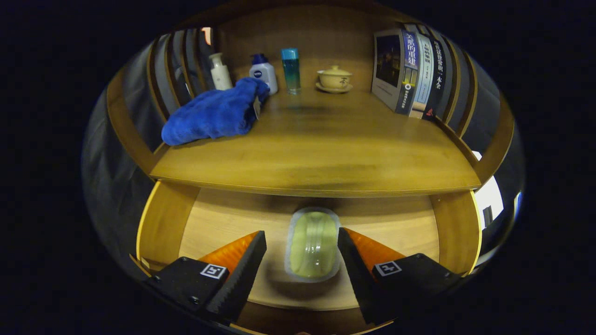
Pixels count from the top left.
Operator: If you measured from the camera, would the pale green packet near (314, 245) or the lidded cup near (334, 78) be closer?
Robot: pale green packet
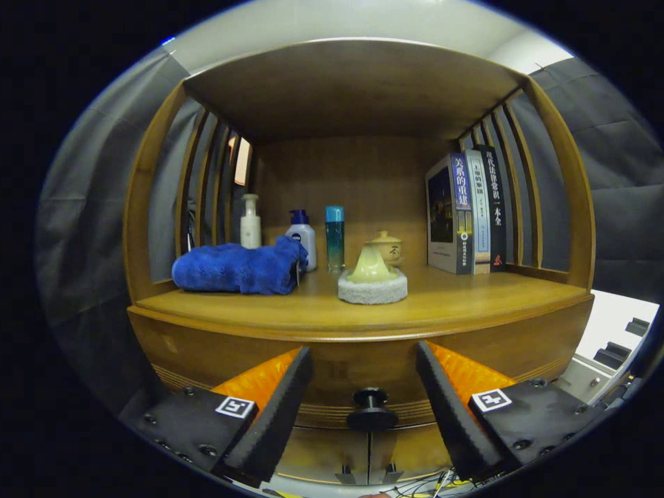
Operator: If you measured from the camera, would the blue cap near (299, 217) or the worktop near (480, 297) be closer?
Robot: worktop
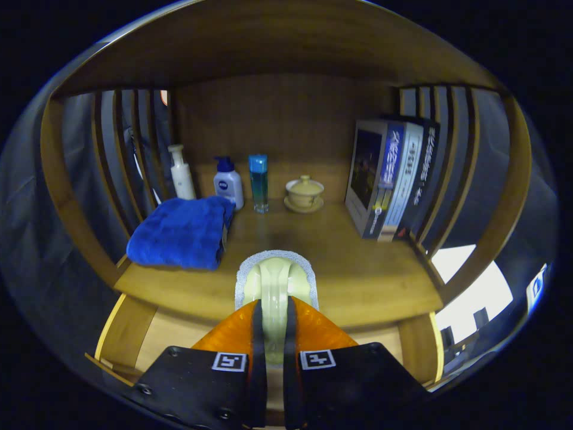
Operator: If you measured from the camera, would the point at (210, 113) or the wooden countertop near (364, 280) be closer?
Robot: wooden countertop near (364, 280)
